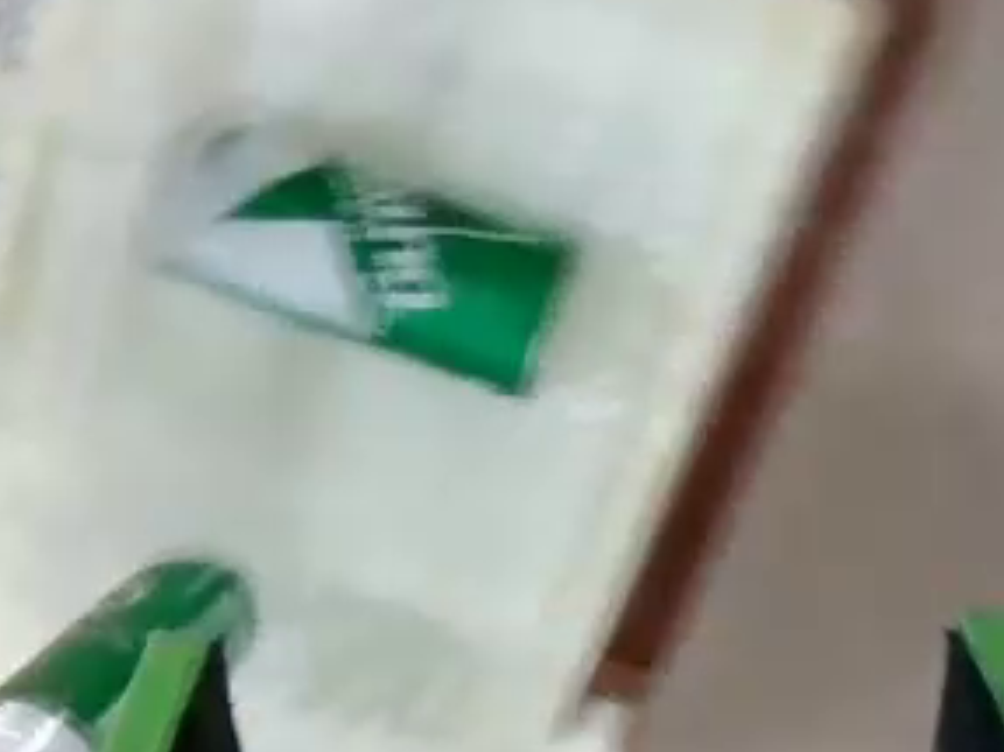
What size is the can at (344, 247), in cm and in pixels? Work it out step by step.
Physical size ≈ 12.3 cm
Opposite edges: (168, 184), (550, 322)
Size in the image = √((550 - 168)² + (322 - 184)²) = 406 px
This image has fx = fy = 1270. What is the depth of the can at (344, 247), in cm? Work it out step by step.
Depth = focal length · physical size / size in the image = 1270 · 12.3 / 406 = 38.5 cm
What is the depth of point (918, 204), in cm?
39.6
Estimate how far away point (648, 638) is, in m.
0.215
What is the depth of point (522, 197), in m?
0.407
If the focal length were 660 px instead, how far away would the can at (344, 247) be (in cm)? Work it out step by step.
Depth = focal length · physical size / size in the image = 660 · 12.3 / 406 = 20.0 cm
